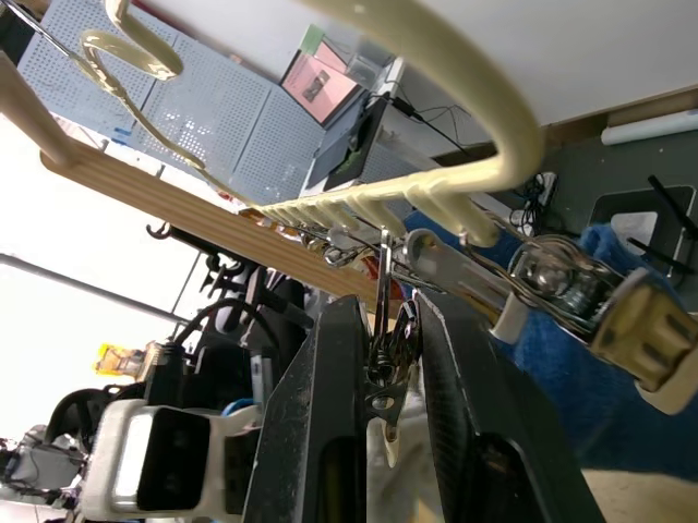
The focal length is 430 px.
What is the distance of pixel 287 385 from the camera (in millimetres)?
71

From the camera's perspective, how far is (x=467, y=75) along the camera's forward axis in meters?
0.068

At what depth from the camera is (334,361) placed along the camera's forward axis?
71 mm

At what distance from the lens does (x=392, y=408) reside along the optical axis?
10.2 cm

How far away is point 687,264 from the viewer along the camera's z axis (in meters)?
0.892

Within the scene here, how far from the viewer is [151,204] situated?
0.472 meters

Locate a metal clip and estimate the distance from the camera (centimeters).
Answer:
(381, 376), 9.8 centimeters

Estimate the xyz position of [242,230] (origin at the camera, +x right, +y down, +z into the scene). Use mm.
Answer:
(-125, -33, 503)

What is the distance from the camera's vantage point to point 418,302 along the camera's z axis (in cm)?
9.6

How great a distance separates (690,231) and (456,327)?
3.491ft

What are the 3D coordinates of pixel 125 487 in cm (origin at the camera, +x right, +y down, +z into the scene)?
(-8.8, 9.1, 16.7)

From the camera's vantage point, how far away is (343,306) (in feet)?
0.284

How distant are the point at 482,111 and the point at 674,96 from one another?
1.204 m

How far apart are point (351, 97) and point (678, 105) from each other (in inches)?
32.27

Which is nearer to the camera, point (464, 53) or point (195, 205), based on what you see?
point (464, 53)

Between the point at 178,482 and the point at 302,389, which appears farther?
the point at 178,482

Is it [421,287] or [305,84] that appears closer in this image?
[421,287]

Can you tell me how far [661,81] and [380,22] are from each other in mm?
1182
